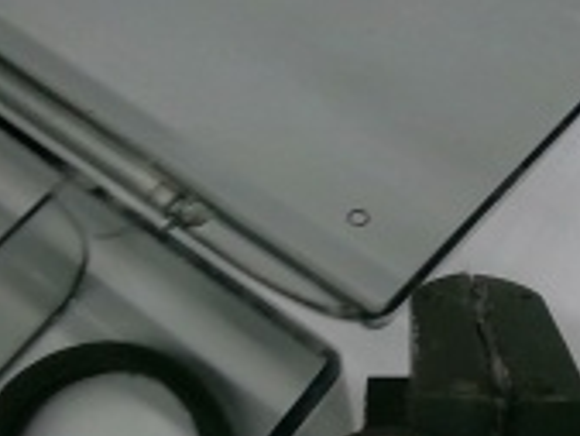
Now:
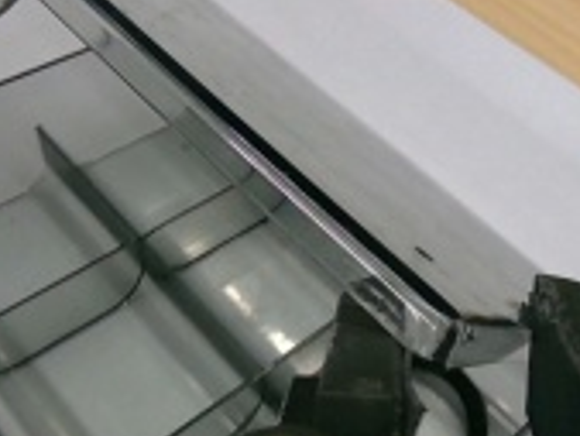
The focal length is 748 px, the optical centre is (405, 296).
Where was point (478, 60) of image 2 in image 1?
out of view
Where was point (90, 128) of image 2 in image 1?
out of view
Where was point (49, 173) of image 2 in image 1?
out of view
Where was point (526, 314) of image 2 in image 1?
on the gripper
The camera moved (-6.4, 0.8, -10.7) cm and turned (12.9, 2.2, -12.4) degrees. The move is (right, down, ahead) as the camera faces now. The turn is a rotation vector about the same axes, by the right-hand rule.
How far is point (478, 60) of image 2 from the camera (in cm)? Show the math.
Same point in image 1: out of view, so can't triangulate
Depth by eye ≈ 33.2 cm
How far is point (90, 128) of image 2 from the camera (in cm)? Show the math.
Same point in image 1: out of view, so can't triangulate
Depth by eye ≈ 27.6 cm
